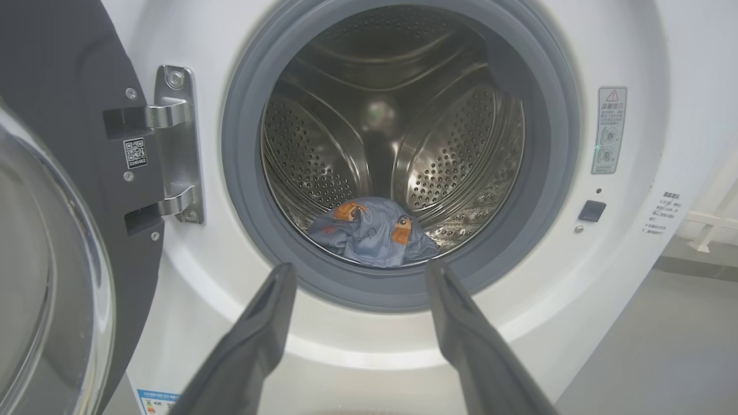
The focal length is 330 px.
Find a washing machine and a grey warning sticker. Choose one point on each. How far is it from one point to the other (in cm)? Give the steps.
Washing machine: pixel (235, 103), depth ~ 25.8 cm
Grey warning sticker: pixel (610, 93), depth ~ 26.4 cm
Gap across the image ~ 30.8 cm
Depth gap = 26.4 - 25.8 = 0.6 cm
Straight-line distance = sqrt(gap across the image**2 + depth gap**2) = sqrt(30.8**2 + 0.6**2) = 30.8 cm
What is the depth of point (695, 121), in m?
0.262
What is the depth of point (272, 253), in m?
0.327
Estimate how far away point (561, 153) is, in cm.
28.7
